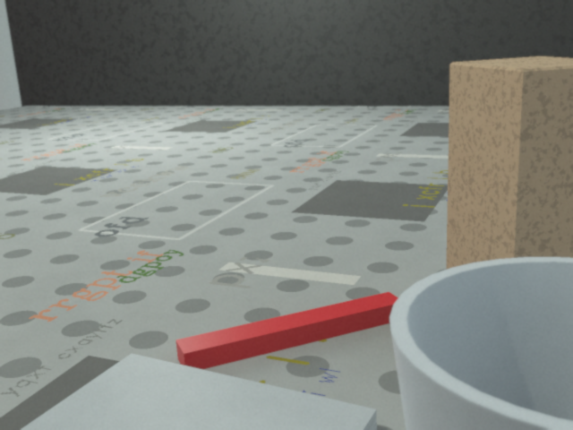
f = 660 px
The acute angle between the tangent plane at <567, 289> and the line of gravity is 8 degrees.
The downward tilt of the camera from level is 16 degrees.
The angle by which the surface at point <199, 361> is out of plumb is 0 degrees.
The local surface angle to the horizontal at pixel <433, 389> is 83 degrees.
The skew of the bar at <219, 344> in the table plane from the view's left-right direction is 23 degrees.
